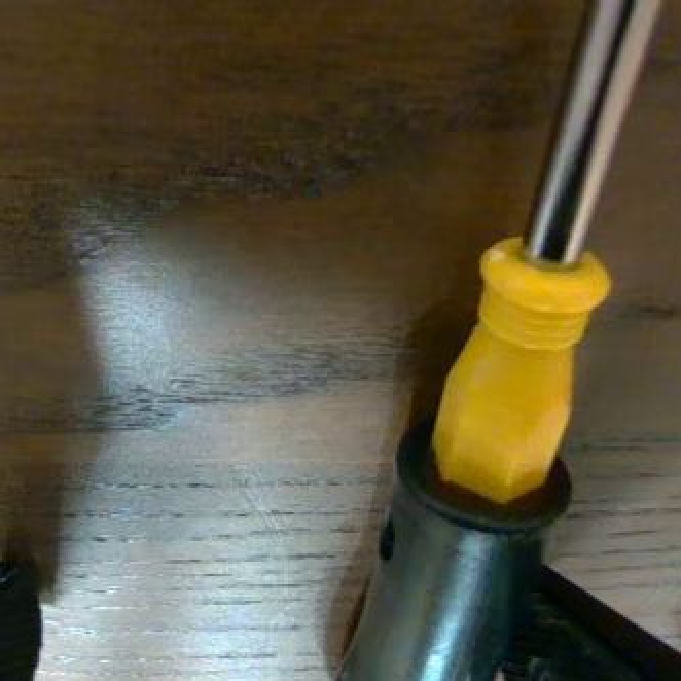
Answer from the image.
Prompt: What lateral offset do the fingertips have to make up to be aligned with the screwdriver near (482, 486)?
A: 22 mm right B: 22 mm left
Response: A

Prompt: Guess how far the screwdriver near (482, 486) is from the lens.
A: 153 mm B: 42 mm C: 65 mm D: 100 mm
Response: C

